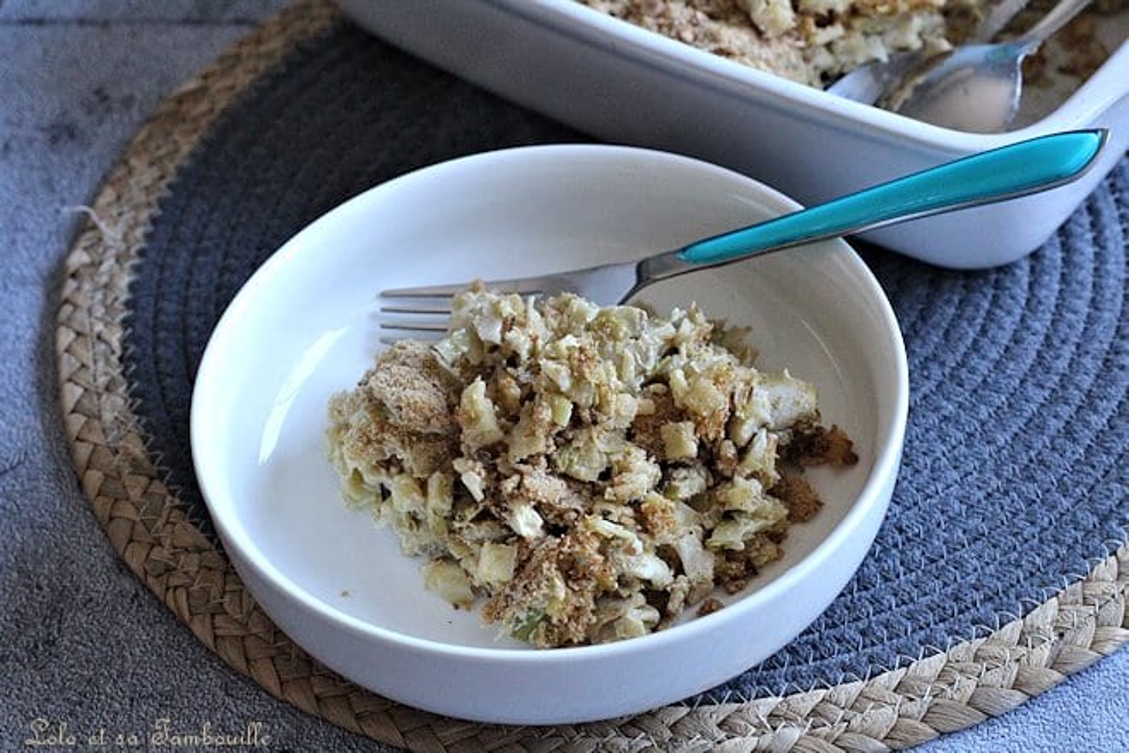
the gratin portion near 580,462 depth	55 centimeters.
3D distance between the fork near 791,231 and the gratin portion near 580,462	9 centimeters.
d(the bowl rim near 529,652, the point at 770,615)	6 centimeters.
